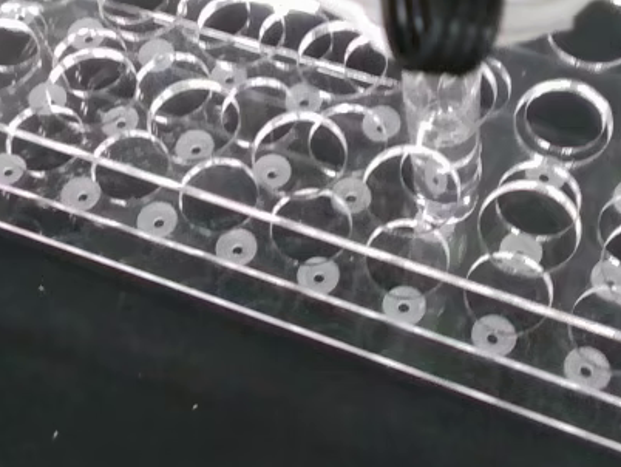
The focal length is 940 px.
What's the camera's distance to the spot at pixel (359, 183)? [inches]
Seen from the camera, the spot at pixel (359, 183) lies at a depth of 10.2 inches.

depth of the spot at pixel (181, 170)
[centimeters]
The camera sees the spot at pixel (181, 170) at a depth of 26.4 centimeters.

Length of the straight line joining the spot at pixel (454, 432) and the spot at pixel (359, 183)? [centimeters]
A straight line from the spot at pixel (454, 432) to the spot at pixel (359, 183) would be 7.1 centimeters long.

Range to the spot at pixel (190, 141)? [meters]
From where the picture was taken, the spot at pixel (190, 141) is about 0.267 meters away.

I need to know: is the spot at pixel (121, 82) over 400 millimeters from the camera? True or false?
false

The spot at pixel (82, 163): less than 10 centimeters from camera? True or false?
false

